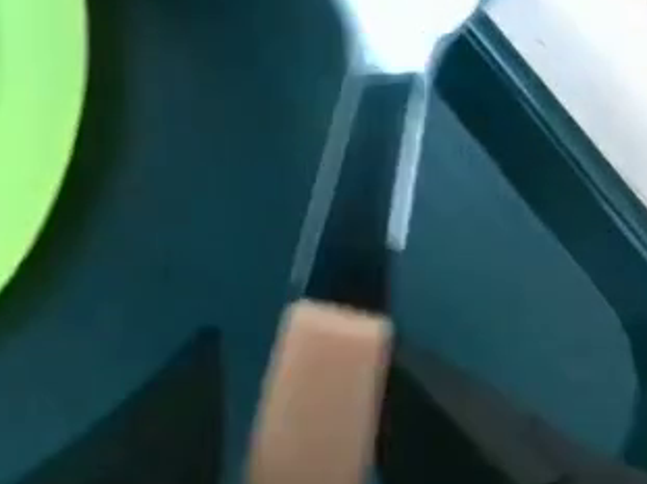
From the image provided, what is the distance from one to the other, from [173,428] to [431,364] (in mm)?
37

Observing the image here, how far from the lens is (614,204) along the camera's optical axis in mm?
224

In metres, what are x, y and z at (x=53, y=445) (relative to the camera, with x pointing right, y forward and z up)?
(-0.100, 0.238, -0.075)

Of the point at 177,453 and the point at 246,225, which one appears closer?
the point at 177,453

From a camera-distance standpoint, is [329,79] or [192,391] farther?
[329,79]

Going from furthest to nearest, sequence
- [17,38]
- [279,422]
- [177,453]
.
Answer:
[17,38]
[279,422]
[177,453]

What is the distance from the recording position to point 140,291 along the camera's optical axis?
0.24 meters

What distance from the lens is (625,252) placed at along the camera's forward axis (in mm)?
230

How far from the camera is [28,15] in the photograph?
0.23m

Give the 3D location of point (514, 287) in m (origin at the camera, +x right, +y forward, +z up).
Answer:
(0.062, 0.235, -0.015)

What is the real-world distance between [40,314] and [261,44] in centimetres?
12.7

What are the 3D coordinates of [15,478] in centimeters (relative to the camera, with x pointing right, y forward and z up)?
(-11.4, 23.8, -8.8)

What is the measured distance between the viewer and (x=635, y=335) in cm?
23.2

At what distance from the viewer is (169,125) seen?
0.24m

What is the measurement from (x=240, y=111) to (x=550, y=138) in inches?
4.07

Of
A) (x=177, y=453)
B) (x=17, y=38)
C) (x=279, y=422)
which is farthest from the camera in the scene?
(x=17, y=38)

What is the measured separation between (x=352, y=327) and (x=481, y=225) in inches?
6.03

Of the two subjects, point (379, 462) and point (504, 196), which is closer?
point (379, 462)

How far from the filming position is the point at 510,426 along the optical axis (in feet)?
0.25

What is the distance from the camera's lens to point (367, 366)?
0.296 ft

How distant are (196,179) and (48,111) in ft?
0.18

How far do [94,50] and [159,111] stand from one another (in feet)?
0.11

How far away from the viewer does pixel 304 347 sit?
3.52 inches
